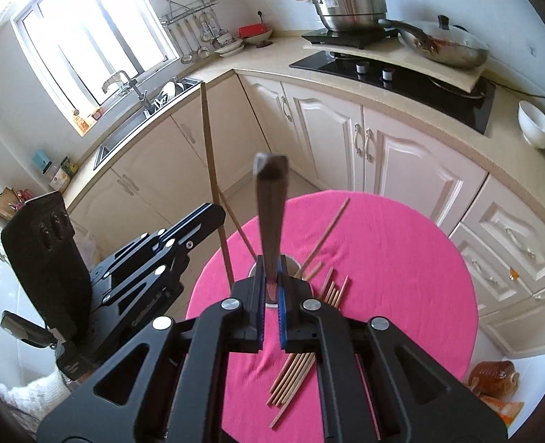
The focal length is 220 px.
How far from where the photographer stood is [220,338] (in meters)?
0.06

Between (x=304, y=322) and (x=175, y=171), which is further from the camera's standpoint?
(x=175, y=171)

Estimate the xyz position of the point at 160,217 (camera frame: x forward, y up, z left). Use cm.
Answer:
(126.0, 1.6, 69.9)

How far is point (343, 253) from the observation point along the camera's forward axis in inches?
15.11

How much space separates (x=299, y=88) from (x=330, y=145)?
26.3cm

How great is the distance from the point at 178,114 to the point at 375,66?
0.91 meters

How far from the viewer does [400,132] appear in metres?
0.48

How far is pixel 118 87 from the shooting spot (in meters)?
1.07

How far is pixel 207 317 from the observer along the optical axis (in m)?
0.07

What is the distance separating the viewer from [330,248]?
0.40 metres

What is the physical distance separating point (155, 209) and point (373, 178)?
117.2cm

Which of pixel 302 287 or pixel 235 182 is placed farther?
pixel 235 182

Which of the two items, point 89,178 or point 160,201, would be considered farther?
point 160,201

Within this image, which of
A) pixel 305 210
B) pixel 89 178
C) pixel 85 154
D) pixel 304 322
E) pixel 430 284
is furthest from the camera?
pixel 85 154

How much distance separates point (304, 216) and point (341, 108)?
412 mm

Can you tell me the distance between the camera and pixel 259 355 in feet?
1.08

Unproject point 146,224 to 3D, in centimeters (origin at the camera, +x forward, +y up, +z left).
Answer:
(121.8, -3.0, 78.4)

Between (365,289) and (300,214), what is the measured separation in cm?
20.2

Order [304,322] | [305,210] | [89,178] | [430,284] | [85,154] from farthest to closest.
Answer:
[85,154]
[89,178]
[305,210]
[430,284]
[304,322]

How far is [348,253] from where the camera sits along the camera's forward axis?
381 millimetres

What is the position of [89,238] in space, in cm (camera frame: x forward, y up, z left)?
(96.2, -12.5, 107.4)

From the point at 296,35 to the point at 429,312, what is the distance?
1577mm

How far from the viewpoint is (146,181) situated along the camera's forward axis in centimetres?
106.0
